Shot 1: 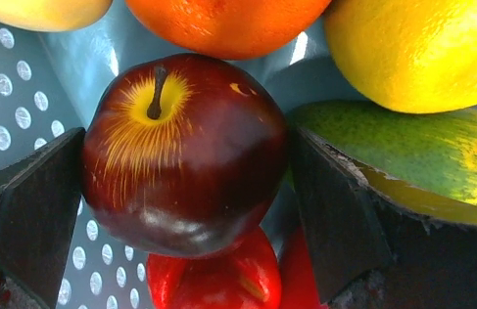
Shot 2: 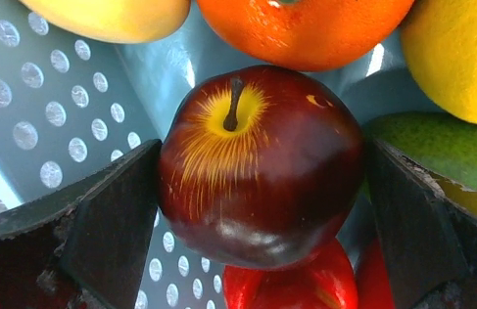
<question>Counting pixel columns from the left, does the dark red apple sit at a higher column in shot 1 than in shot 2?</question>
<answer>no</answer>
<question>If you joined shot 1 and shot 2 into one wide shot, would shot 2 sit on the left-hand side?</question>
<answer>yes</answer>
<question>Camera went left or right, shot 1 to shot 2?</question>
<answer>left</answer>
